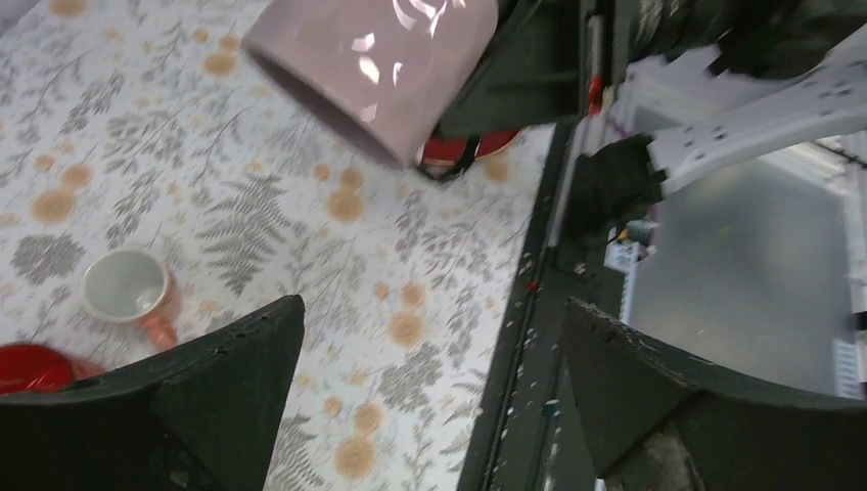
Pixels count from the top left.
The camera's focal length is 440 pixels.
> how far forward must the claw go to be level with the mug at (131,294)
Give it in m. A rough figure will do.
~0.16m.
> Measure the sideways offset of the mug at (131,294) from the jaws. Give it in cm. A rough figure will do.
Left by 30cm.
